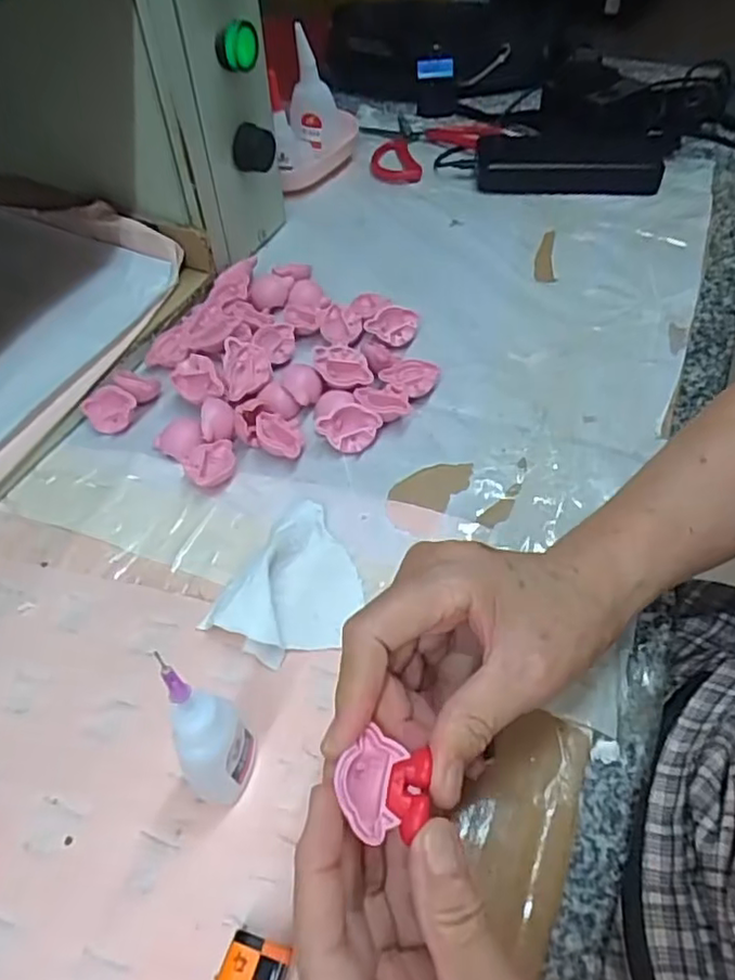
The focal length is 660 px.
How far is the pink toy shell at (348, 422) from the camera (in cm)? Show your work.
Edge pixels: (318, 400), (371, 444)
Actual size ~ 4.1 cm
Apparent size = sqrt((371 - 318)**2 + (444 - 400)**2) = 69 px
Distance from the camera = focal length * actual size / apparent size = 660 * 4.1 / 69 = 39.2 cm
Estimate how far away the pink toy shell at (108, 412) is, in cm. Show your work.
Edge pixels: (93, 428), (131, 394)
Actual size ~ 3.2 cm
Apparent size = sqrt((131 - 93)**2 + (428 - 394)**2) = 51 px
Distance from the camera = focal length * actual size / apparent size = 660 * 3.2 / 51 = 41.4 cm
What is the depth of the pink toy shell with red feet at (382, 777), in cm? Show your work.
Edge pixels: (371, 721), (371, 847)
Actual size ~ 4.2 cm
Apparent size = 847 - 721 = 126 px
Distance from the camera = focal length * actual size / apparent size = 660 * 4.2 / 126 = 22.0 cm
